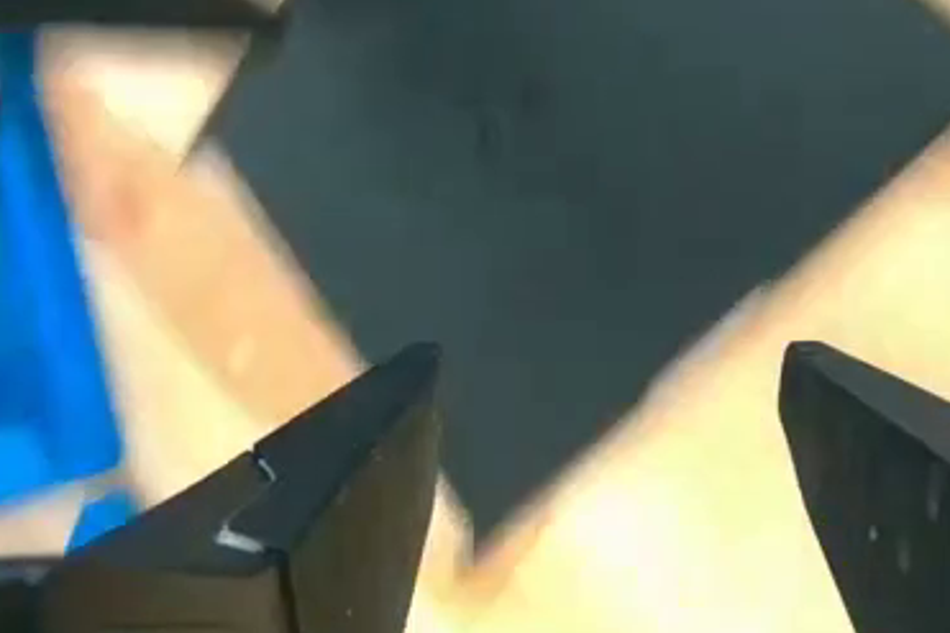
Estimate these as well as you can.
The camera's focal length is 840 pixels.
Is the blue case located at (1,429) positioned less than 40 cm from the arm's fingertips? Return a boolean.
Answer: true
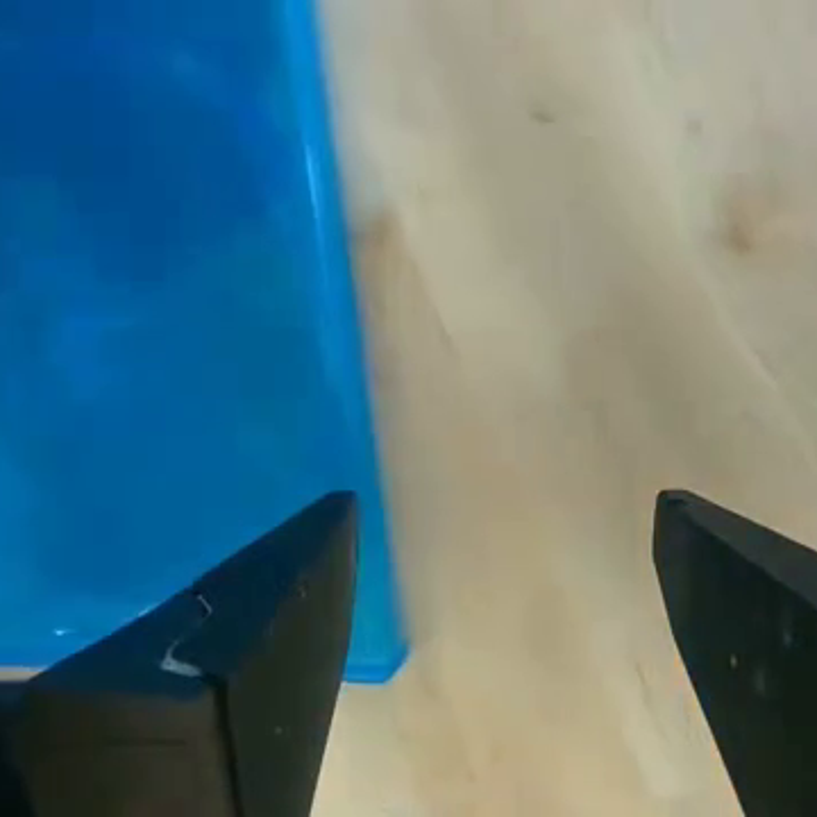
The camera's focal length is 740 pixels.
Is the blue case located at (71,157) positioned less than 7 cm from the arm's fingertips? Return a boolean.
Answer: false
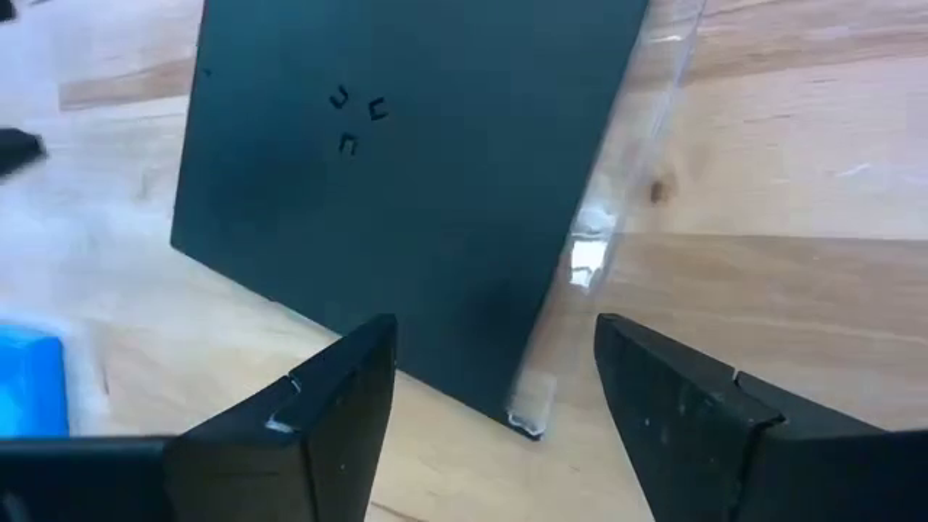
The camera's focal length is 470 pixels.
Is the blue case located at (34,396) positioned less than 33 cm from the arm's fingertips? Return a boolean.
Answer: true
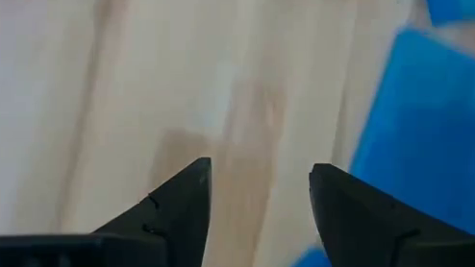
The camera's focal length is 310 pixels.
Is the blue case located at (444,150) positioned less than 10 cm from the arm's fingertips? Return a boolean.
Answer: false
